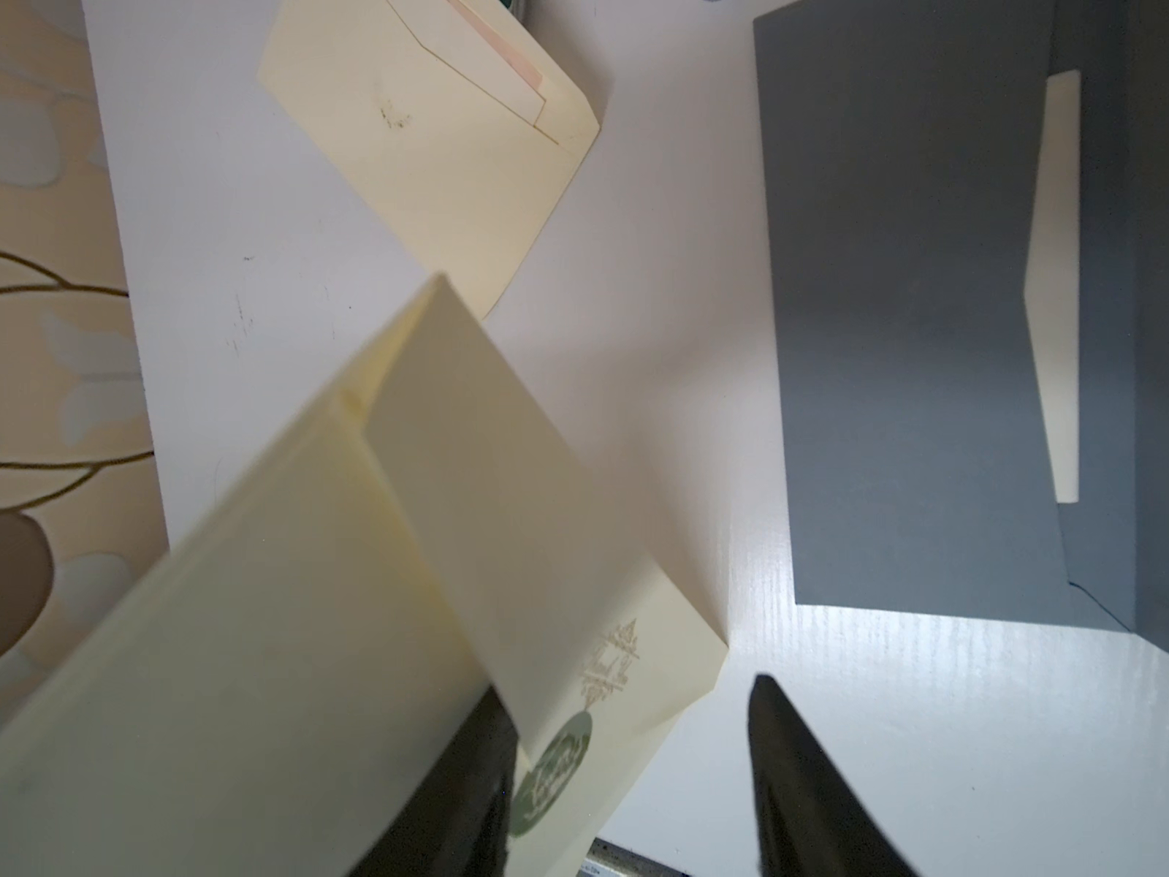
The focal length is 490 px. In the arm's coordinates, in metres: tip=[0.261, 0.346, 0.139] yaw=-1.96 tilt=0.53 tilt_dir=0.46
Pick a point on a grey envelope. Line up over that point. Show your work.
Grey envelope: pixel (902, 305)
Where the gripper would land: (753, 519)
Error right in the picture ~ 0.052 m
Error up in the picture ~ 0.084 m
Picture right, in the arm's axes = (cos(yaw), sin(yaw)) = (cos(-1.96), sin(-1.96)) = (-0.379, -0.925)
Picture up, in the arm's axes = (-sin(yaw), cos(yaw)) = (0.925, -0.379)
Move = error right * picture right + error up * picture up = 0.052 * (-0.379, -0.925) + 0.084 * (0.925, -0.379) = (0.058, -0.080) m
Target = tip + move = (0.261, 0.346) + (0.058, -0.080) = (0.319, 0.266) m
Length of the move = sqrt(0.058**2 + (-0.080)**2) = 0.099 m
Lined up to begin with (within 0.02 m)? 0.099 >= 0.02, so no
